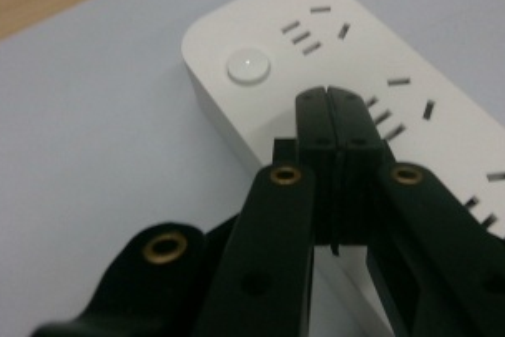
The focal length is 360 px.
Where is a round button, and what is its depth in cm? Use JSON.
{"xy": [248, 67], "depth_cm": 12.3}
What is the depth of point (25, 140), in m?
0.146
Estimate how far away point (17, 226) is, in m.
0.130
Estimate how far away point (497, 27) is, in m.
0.173
